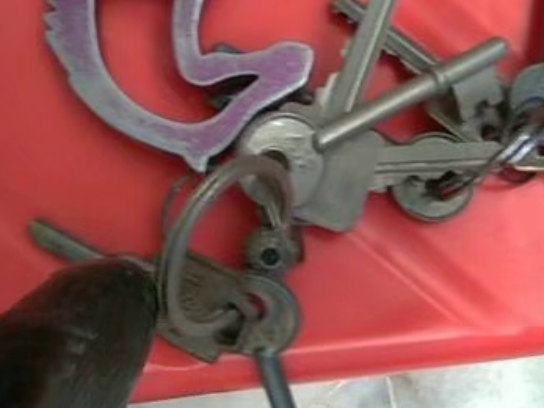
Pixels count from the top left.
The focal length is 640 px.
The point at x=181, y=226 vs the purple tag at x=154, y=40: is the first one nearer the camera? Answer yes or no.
yes

